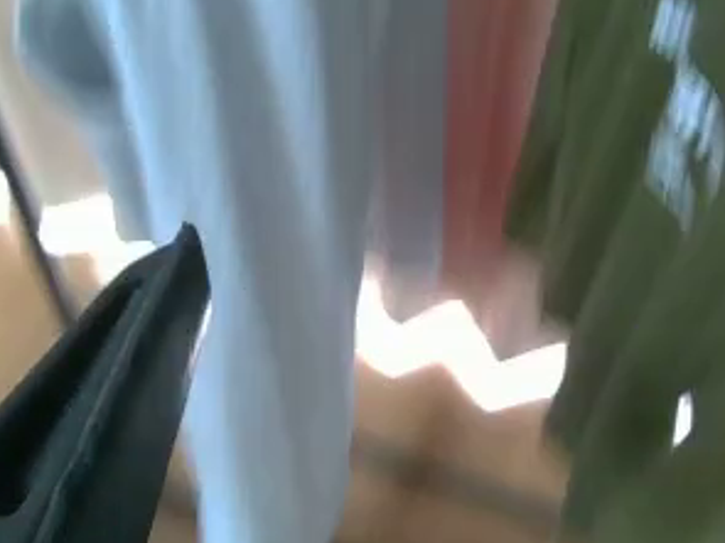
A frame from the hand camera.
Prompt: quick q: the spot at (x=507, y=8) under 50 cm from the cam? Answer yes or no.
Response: no

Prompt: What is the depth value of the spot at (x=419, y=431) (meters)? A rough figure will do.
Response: 1.10 m

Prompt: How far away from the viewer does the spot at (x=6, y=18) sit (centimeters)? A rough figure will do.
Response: 104 cm

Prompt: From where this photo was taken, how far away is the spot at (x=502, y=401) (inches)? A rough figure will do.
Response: 44 in

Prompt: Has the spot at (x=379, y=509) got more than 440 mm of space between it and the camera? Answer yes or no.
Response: yes

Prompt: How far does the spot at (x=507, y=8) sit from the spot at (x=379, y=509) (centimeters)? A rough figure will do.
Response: 64 cm

